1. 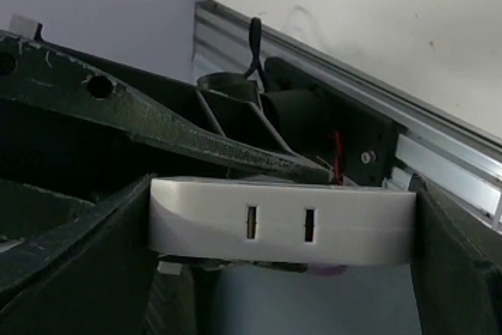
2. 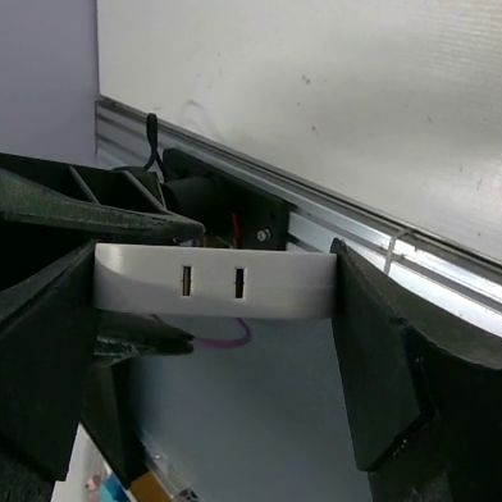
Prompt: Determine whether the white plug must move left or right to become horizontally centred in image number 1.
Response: Left

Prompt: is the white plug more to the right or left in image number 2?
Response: Left

